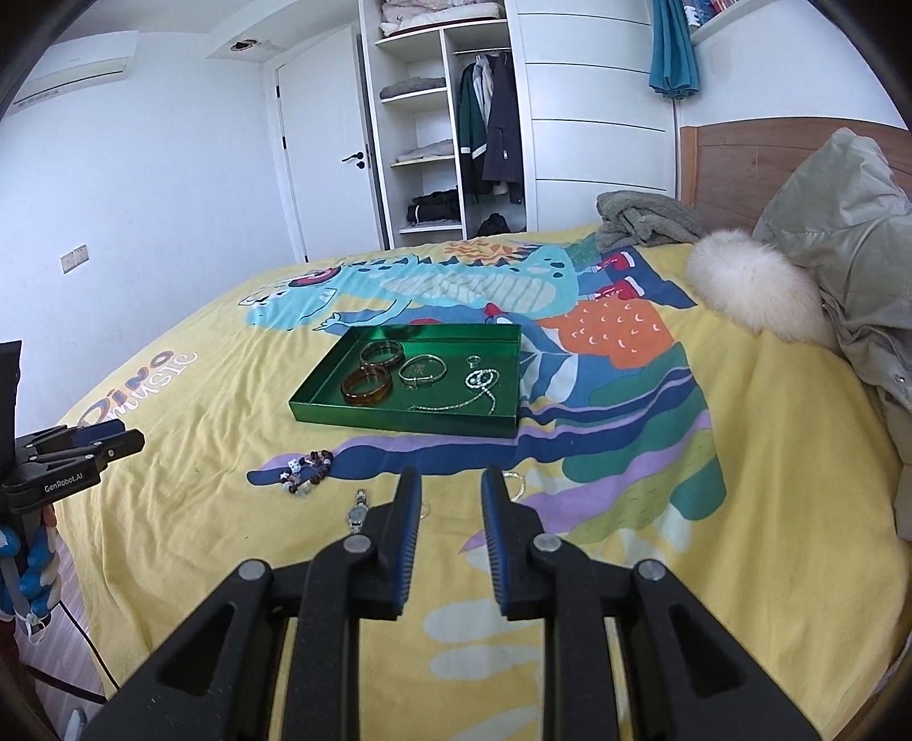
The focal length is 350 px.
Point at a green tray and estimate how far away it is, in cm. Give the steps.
Position in the image: (340, 358)
Edge pixels: (309, 375), (519, 381)
Apparent size = sqrt((519 - 309)^2 + (381 - 375)^2) = 210 px
Physical size ≈ 30.9 cm
Depth = focal length * physical size / apparent size = 350 * 30.9 / 210 = 51.5 cm
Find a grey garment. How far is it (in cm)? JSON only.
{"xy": [638, 219], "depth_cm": 69.9}
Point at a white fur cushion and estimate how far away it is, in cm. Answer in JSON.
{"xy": [739, 276], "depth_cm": 33.2}
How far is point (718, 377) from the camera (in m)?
0.29
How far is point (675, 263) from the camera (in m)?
0.60
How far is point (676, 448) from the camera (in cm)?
28.3
